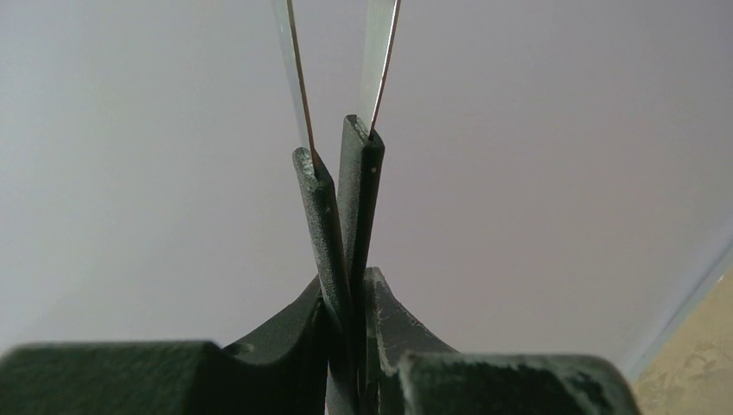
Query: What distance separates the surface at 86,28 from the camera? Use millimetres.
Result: 485 mm
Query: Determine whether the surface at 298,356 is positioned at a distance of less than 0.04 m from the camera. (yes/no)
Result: no
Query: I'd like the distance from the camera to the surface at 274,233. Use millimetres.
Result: 554 mm
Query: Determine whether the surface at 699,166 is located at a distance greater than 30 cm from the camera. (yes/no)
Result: yes
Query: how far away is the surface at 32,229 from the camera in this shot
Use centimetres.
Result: 54.1 cm
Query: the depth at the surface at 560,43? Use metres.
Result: 0.521 m
